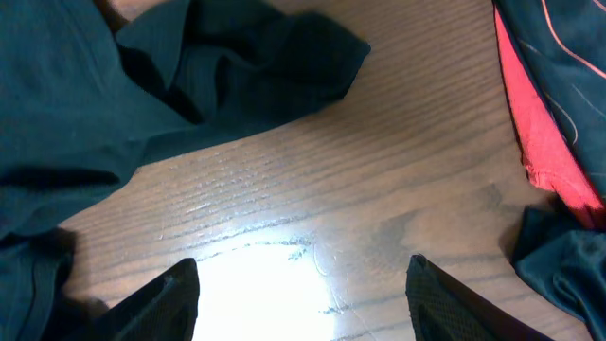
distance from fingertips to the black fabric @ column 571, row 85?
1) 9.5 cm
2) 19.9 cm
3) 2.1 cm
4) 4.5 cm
2)
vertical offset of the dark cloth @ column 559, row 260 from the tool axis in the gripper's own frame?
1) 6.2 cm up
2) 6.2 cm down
2)
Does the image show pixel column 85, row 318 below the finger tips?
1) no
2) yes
2)
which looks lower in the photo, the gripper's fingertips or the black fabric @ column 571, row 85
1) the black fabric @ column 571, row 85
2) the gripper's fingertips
2)
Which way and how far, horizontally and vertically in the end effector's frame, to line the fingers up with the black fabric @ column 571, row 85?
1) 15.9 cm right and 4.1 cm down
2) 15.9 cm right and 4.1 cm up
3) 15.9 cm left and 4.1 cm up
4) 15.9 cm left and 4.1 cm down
2)
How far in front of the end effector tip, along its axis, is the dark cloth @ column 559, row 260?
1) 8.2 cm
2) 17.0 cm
1)
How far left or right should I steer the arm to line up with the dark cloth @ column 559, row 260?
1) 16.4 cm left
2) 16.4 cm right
2)
